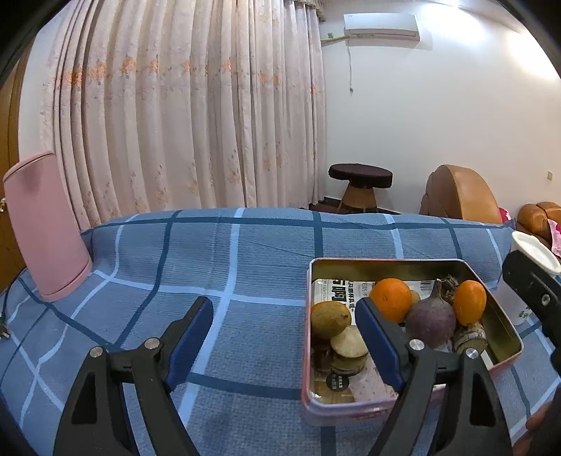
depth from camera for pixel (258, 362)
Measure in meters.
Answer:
0.161m or so.
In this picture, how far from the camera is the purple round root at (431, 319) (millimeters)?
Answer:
Roughly 135mm.
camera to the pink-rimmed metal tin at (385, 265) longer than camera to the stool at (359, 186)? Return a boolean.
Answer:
false
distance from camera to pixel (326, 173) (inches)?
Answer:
About 96.6in.
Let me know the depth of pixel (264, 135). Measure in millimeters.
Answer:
1470mm.
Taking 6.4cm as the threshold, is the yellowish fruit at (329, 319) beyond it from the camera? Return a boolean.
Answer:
true
